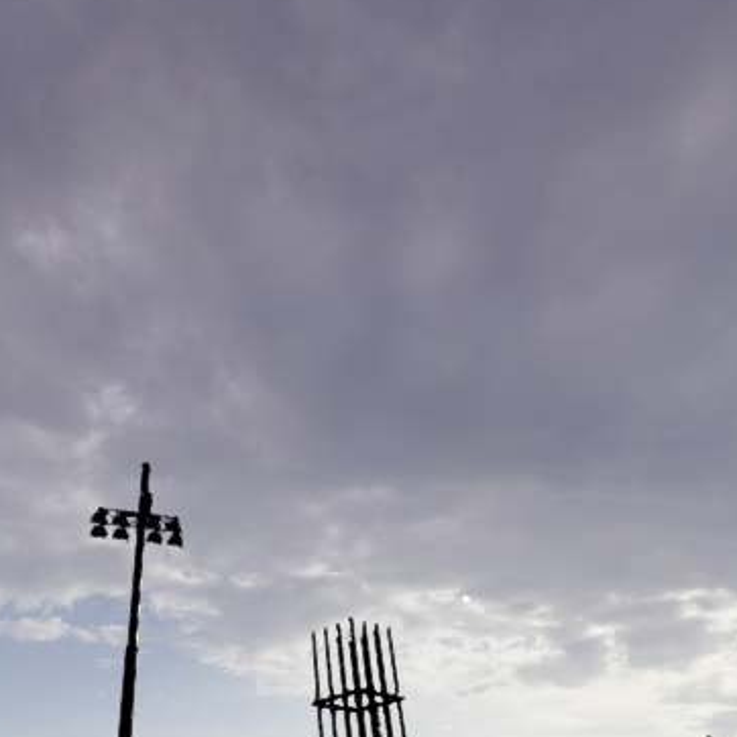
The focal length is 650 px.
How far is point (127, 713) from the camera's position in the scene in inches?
579

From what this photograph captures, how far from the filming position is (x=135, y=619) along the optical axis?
53.3 ft

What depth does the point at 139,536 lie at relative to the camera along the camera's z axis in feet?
58.3

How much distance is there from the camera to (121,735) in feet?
47.2
